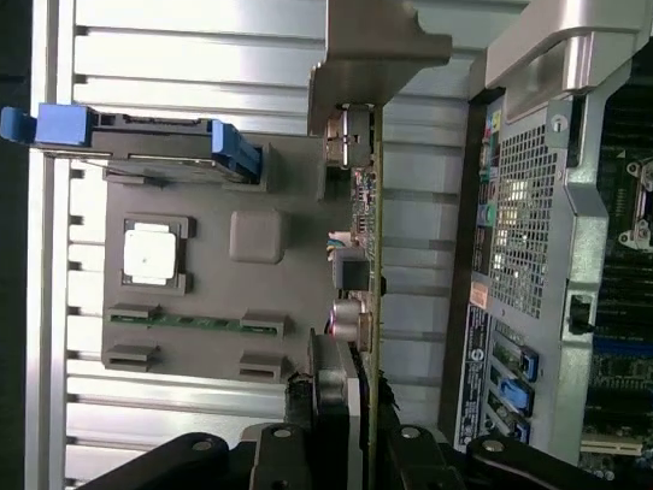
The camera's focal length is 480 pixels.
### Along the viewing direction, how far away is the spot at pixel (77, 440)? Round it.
0.42 m

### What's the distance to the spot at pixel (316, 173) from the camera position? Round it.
0.40 m

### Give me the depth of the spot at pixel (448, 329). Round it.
0.39 m

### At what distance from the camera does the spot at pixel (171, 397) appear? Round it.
0.41 m

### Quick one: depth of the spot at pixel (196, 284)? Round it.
0.40 m

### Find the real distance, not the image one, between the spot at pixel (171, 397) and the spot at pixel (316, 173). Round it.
0.23 m

